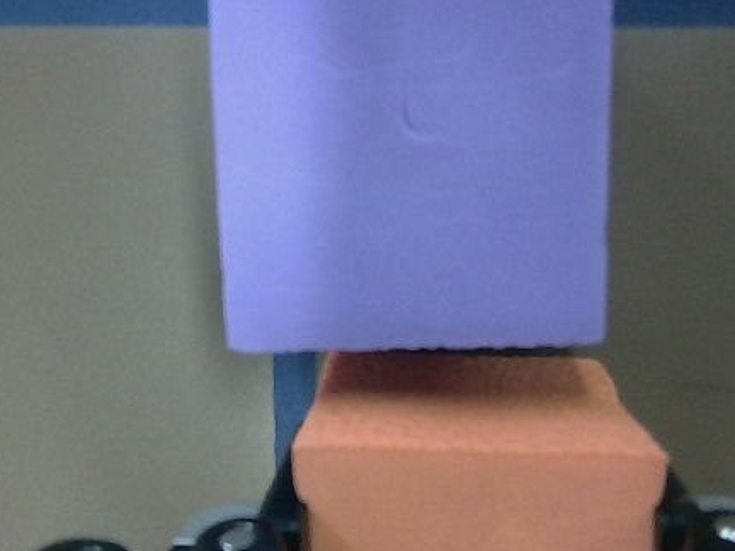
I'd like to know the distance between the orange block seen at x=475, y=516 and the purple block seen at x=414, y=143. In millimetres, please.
About 57 millimeters
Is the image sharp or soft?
Soft and slightly grainy
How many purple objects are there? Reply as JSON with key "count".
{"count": 1}
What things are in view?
A purple block, an orange block, dark gripper parts, and a greyish surface with blue strips.
